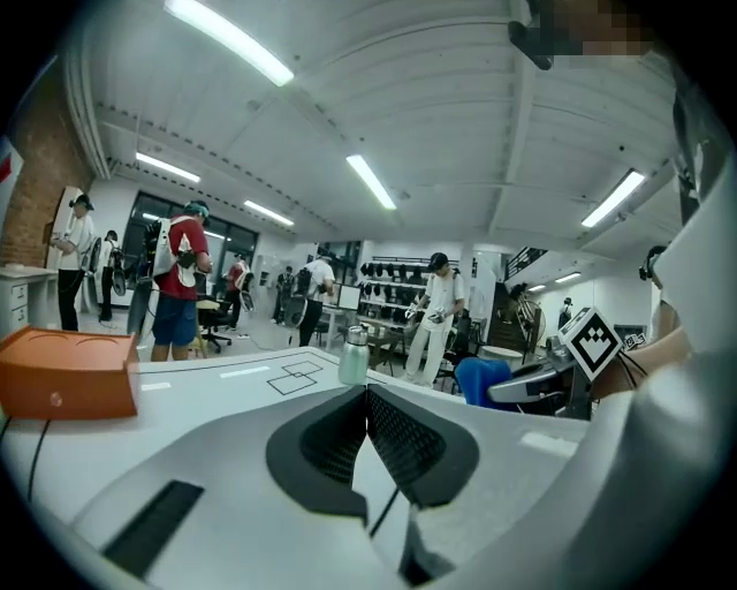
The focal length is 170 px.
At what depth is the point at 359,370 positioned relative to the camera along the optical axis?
40.9 cm

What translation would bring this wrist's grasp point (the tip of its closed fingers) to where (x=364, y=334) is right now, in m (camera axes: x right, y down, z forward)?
(-0.014, 0.038, 0.313)

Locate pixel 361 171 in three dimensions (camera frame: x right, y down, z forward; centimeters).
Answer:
(-7.2, -153.7, 184.0)

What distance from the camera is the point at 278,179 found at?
2.625 m

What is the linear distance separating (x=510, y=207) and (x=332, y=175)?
3.003 m

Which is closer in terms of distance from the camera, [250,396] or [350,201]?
[250,396]

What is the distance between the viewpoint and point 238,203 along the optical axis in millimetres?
3475

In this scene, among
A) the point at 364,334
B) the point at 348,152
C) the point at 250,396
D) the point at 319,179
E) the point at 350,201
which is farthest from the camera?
the point at 350,201

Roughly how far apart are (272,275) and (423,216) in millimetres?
4341

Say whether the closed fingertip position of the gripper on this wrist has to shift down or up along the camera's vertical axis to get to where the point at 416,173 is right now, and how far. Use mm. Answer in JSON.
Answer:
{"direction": "up", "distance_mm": 1845}

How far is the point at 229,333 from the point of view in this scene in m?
2.700

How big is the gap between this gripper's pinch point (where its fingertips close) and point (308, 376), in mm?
377

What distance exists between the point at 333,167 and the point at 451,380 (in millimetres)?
3734

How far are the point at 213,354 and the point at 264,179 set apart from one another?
308.5 centimetres

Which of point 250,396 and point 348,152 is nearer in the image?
point 250,396

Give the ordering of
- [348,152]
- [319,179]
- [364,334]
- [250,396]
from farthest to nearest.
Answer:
[319,179]
[348,152]
[364,334]
[250,396]

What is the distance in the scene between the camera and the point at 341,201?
328.2cm

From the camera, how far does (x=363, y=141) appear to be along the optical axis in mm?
1711

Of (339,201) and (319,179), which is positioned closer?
(319,179)

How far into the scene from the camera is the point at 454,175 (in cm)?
199.1

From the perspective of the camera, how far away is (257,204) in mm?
2964

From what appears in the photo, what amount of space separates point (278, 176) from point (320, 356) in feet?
11.165

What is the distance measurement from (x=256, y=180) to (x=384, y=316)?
144.07 inches

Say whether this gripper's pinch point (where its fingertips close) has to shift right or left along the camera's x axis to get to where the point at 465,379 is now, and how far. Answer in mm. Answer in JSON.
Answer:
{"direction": "right", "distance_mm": 158}

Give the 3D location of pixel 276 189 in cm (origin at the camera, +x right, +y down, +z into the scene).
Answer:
(-183.1, -220.7, 298.6)

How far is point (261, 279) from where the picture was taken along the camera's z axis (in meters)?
4.533

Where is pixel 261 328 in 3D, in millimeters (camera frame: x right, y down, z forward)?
(-2368, 707, 3563)
